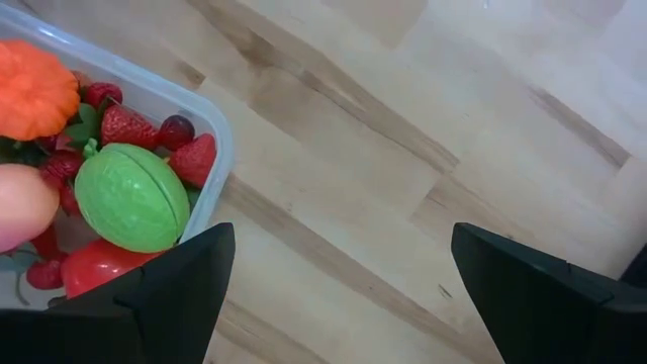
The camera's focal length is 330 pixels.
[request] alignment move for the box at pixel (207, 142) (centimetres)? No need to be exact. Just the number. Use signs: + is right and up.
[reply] [-8, +0]
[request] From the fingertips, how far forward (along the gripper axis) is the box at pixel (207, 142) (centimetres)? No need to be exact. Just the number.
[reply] 11
